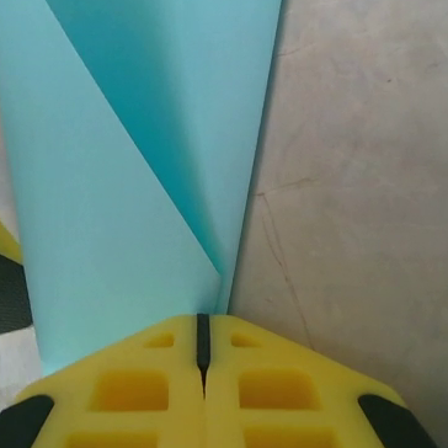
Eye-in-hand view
Q: Please check if the fingers are aligned to the paper plane at pixel (140, 108) within 2 cm. Write 1 for yes and 0 for no.
A: 0
Q: How far past the fingertips, in the pointing direction, is the paper plane at pixel (140, 108) (centimetres)? No need to be exact.
A: 3 cm
